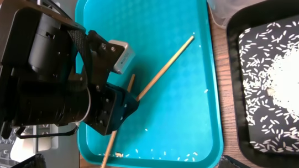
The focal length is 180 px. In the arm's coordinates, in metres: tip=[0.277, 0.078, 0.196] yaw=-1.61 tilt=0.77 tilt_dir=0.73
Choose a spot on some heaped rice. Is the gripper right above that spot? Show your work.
Heaped rice: pixel (287, 77)
Going straight down, the gripper lands at: (208, 134)
Error right in the picture ≈ 0.093 m
Error up in the picture ≈ 0.074 m
Picture right, in the arm's axes = (cos(yaw), sin(yaw)) = (cos(-1.61), sin(-1.61)) = (-0.039, -0.999)
Picture up, in the arm's axes = (-sin(yaw), cos(yaw)) = (0.999, -0.039)
Move = error right × picture right + error up × picture up = 0.093 × (-0.039, -0.999) + 0.074 × (0.999, -0.039) = (0.070, -0.096) m
Goal = tip + move = (0.277, 0.078) + (0.070, -0.096) = (0.347, -0.018) m
Distance to move = √(0.070² + (-0.096)²) = 0.119 m
Lined up (within 0.02 m)? 0.119 ≥ 0.02, so no
